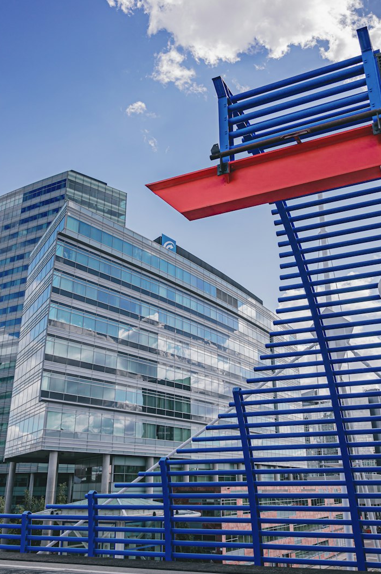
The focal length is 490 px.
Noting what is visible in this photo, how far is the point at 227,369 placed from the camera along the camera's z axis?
212ft

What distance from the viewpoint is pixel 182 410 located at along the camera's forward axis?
54.0 metres

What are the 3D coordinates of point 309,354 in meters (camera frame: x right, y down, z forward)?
(1.94, 1.08, 8.09)

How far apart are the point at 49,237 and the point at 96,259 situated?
15.4 ft

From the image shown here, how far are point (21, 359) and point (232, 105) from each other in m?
44.5

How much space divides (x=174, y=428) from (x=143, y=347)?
9.69 meters

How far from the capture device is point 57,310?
40049 millimetres

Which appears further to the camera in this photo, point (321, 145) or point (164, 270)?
point (164, 270)

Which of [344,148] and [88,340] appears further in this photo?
[88,340]

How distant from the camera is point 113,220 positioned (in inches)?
1917

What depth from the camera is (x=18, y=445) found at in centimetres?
4398

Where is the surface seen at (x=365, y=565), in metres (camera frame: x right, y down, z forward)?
(2.50, 3.94, 7.39)

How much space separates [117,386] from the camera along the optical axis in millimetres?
45182

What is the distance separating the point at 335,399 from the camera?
8094 mm

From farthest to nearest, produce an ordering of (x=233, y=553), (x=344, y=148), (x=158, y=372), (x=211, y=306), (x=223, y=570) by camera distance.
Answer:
1. (x=211, y=306)
2. (x=158, y=372)
3. (x=233, y=553)
4. (x=223, y=570)
5. (x=344, y=148)

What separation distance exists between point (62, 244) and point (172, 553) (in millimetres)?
36051

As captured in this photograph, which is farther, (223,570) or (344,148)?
(223,570)

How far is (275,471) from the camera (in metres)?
4.52

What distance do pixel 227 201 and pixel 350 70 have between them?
251 centimetres

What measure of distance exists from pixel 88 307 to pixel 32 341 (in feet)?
18.6

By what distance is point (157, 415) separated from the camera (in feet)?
165

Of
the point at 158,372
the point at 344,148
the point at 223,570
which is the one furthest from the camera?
the point at 158,372

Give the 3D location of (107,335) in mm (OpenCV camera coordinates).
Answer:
(-7530, 4310, 44875)
